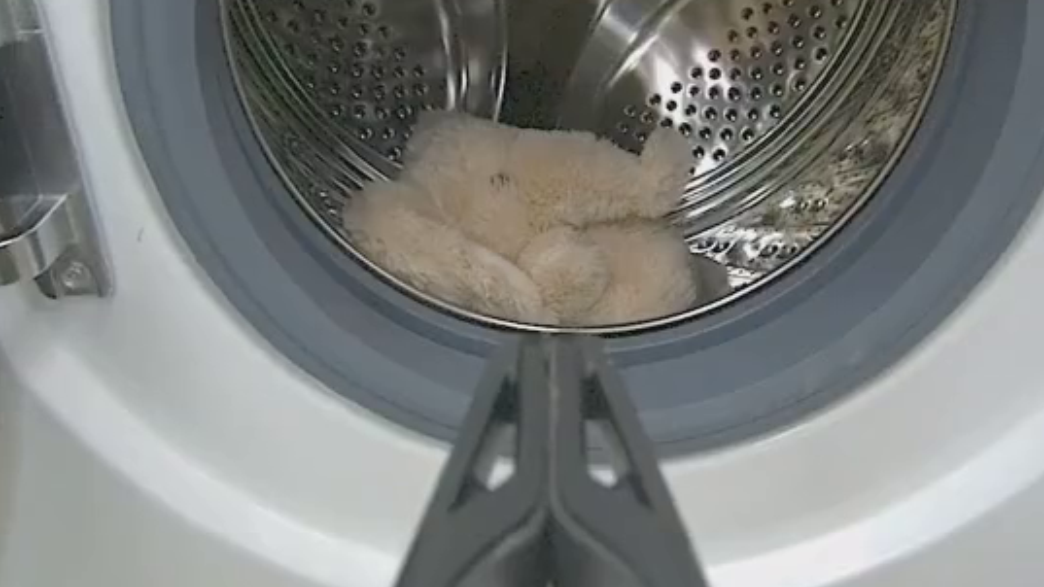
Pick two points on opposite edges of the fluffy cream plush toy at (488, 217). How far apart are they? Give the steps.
Real size ≈ 19.1 cm
Edges: (349, 206), (679, 233)
Apparent size = √((679 - 349)² + (233 - 206)²) = 331 px
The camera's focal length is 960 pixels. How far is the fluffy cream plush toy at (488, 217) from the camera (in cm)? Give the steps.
Depth = focal length · real size / apparent size = 960 · 19.1 / 331 = 55.4 cm
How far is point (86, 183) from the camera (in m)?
0.347
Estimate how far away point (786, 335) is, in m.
0.429
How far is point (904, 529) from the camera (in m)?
0.437
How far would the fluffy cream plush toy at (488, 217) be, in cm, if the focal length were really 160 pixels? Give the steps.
Depth = focal length · real size / apparent size = 160 · 19.1 / 331 = 9.2 cm
